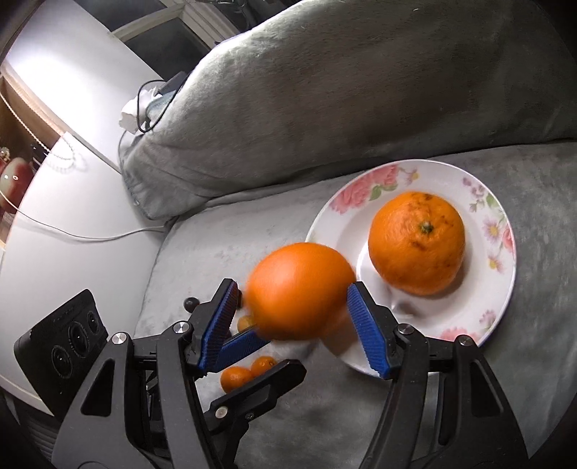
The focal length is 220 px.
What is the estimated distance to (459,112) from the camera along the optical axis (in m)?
0.145

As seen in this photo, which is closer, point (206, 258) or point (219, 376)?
point (219, 376)

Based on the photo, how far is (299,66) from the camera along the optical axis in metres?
0.152

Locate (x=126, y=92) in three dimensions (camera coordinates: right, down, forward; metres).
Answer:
(-0.447, -0.369, 0.398)

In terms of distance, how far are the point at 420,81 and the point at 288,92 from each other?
0.120 meters

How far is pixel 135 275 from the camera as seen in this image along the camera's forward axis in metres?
0.427

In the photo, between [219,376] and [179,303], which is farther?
[179,303]

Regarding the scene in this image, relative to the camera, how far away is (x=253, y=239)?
0.301m

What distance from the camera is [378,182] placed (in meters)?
0.199

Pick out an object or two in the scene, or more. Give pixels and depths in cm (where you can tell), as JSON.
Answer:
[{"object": "orange", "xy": [299, 288], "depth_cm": 10.5}, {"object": "plate", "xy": [501, 288]}]

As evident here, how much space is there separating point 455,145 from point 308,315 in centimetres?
22.5

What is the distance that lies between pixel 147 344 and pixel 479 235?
21.6 cm

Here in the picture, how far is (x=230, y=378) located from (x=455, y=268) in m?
0.210

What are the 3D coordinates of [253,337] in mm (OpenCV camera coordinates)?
(-25, 76, 139)

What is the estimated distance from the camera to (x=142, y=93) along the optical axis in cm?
27.6

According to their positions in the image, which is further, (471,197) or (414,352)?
(471,197)

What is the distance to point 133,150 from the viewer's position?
1.141 feet

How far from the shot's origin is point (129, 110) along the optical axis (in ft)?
0.879
